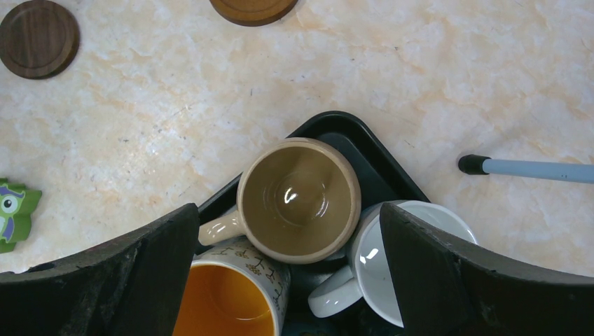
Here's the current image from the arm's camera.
Question: Working up from the photo's lower edge, would the beige cup located at <295, 215> be met sooner than the white cup located at <361, 279>?
Answer: no

Question: Picture a shutter sliding down over the image from the top. Which gets covered first: the white cup located at <361, 279> or the beige cup located at <295, 215>?
Answer: the beige cup

